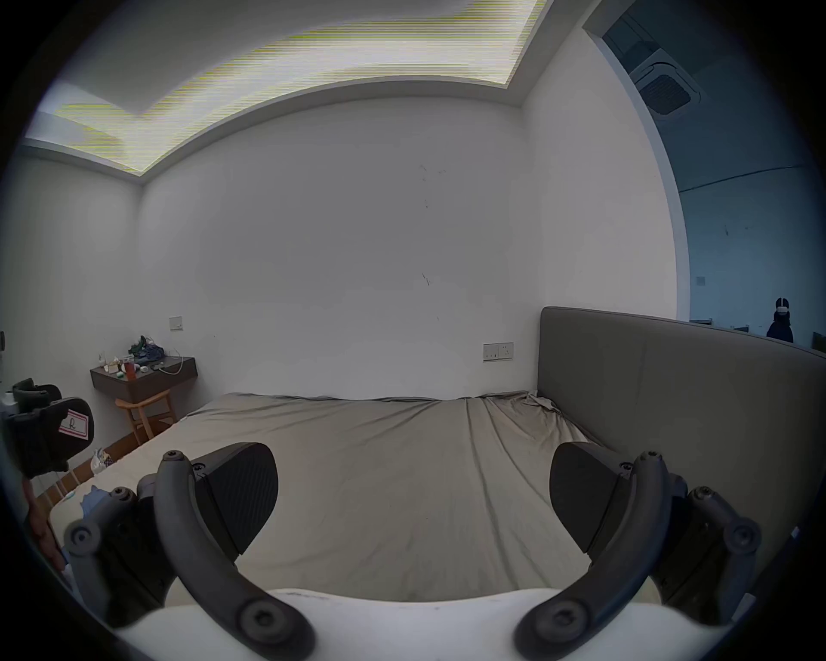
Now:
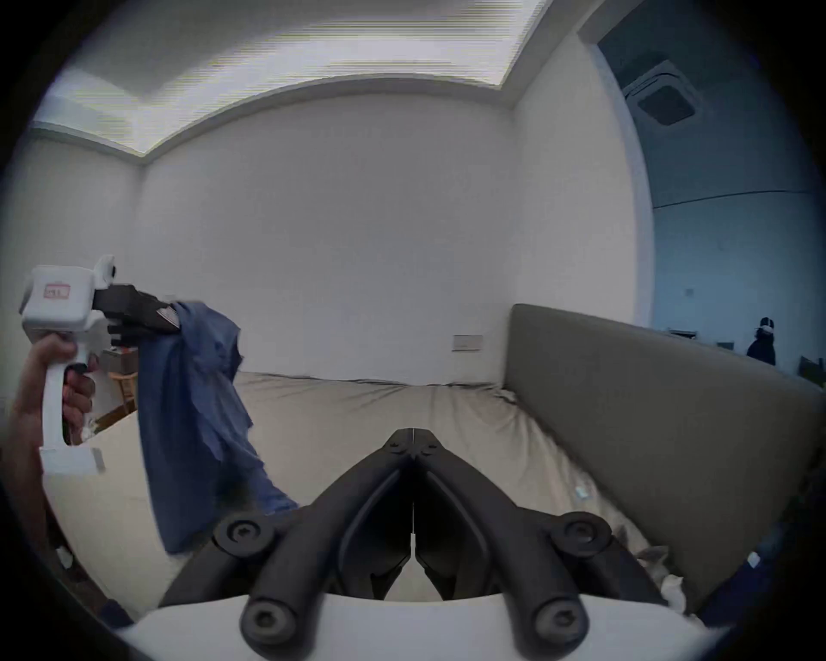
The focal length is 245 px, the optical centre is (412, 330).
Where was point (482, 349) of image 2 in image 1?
[514, 356]
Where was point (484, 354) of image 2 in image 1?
[516, 362]
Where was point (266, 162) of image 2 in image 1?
[270, 173]
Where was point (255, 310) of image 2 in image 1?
[268, 330]
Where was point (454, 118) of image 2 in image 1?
[464, 118]
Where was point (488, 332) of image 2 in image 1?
[518, 339]
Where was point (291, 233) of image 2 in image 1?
[302, 246]
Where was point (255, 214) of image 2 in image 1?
[262, 228]
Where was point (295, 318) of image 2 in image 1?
[312, 337]
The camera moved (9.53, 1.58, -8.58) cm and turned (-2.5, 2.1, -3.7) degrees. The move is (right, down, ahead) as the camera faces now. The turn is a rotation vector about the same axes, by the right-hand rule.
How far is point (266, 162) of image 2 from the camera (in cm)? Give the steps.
Same point in image 1: (270, 173)
Lens distortion: too large to triangulate
Estimated depth ~ 114.2 cm
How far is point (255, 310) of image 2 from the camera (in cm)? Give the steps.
Same point in image 1: (268, 330)
Lens distortion: too large to triangulate
Estimated depth ~ 131.5 cm
